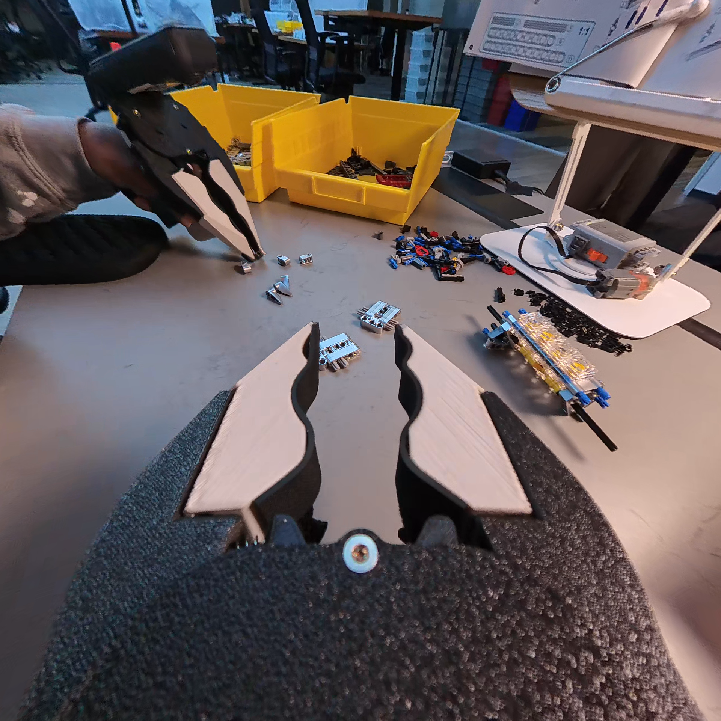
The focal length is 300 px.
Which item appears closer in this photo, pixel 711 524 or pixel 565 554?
pixel 565 554

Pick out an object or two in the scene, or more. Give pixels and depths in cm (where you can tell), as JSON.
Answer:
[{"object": "white tray", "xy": [659, 316], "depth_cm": 31.3}, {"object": "silver block assembly", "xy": [337, 350], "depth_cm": 25.3}, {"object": "clear-and-blue assembly", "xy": [546, 362]}]

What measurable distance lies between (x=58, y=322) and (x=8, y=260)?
10.3 cm

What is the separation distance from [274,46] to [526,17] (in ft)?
15.039

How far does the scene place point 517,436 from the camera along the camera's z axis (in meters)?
0.080

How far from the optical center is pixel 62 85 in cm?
408.2

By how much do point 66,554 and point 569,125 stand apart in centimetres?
652.1

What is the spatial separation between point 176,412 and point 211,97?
0.669m

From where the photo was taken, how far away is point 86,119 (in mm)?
290

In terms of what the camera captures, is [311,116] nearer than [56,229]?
No

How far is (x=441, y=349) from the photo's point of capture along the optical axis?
10.66 inches

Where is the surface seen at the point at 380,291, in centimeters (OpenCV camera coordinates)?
(2.1, -7.5, 32.6)

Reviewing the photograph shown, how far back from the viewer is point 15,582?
0.146 metres

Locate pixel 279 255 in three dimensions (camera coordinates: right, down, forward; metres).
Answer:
(-0.094, -0.122, 0.351)

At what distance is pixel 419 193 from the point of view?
1.502ft

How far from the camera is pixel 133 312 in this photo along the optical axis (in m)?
0.282

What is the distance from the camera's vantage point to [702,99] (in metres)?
0.218

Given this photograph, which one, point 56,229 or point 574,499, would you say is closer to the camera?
point 574,499
